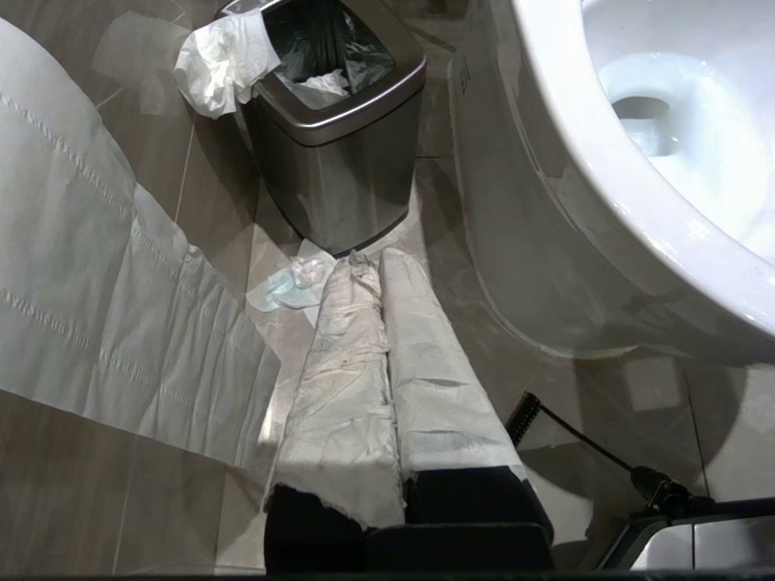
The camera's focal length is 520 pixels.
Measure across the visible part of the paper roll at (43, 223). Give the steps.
Physical span ≈ 9.9 cm
Edges: (1, 389), (78, 88)
Span in pixels = √((78 − 1)² + (389 − 88)²) = 311 px
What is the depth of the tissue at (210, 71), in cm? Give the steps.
Physical span ≈ 10.8 cm
Edges: (177, 85), (272, 47)
Span in pixels = √((272 − 177)² + (85 − 47)²) = 102 px
Distance = focal length × physical span ÷ span in pixels = 520 × 10.8 ÷ 102 = 55.1 cm
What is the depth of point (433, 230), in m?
0.813
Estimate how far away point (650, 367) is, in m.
0.707
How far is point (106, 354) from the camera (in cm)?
20.1
